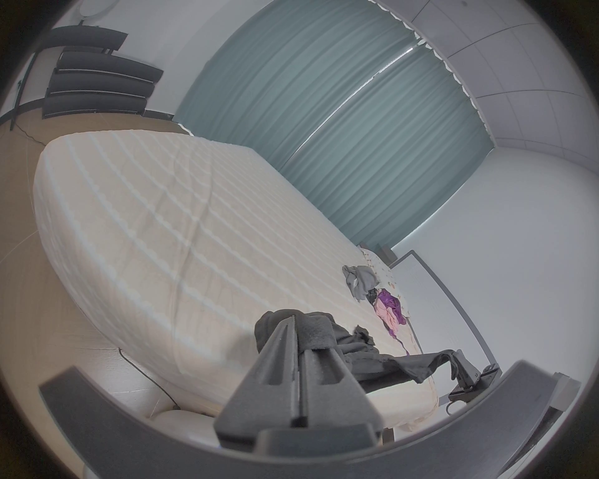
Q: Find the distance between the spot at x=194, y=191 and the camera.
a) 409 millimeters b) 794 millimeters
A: a
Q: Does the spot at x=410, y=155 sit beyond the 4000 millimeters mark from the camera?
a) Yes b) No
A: b
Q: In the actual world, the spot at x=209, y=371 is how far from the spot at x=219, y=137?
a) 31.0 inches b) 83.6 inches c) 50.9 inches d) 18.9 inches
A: b
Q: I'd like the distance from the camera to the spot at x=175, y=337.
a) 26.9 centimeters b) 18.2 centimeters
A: b
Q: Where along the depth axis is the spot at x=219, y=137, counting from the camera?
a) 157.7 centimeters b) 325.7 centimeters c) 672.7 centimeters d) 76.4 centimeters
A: a
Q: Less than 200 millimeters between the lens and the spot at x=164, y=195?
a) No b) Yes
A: a
